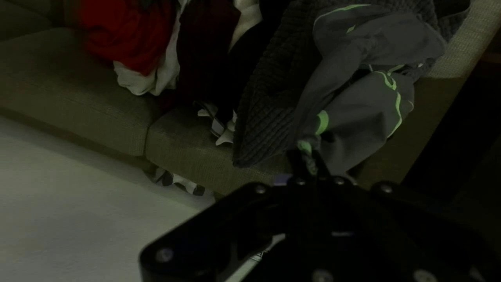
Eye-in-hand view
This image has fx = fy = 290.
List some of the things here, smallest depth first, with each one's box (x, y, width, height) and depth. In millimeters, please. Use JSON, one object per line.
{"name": "dark gray quilted blanket", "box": [233, 0, 237, 167], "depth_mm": 498}
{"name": "dark maroon garment", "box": [177, 0, 64, 103], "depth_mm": 609}
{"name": "black garment", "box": [209, 0, 81, 127], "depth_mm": 628}
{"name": "white garment", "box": [216, 111, 21, 35], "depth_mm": 715}
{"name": "white garment", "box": [154, 0, 36, 94], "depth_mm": 744}
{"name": "red garment", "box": [80, 0, 95, 76], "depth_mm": 772}
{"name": "white garment", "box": [113, 61, 43, 35], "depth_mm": 778}

